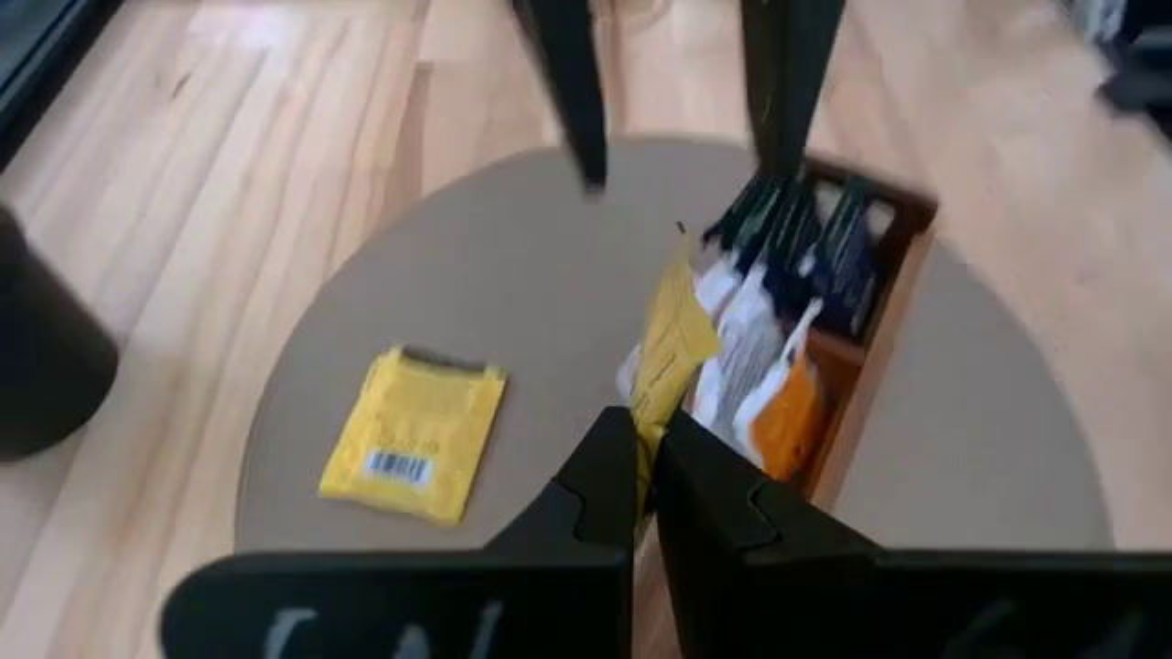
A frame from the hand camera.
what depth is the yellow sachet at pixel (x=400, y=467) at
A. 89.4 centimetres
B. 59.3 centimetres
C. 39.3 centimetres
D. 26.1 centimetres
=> D
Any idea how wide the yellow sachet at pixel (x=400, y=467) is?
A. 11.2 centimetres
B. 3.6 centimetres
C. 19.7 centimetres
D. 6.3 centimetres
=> D
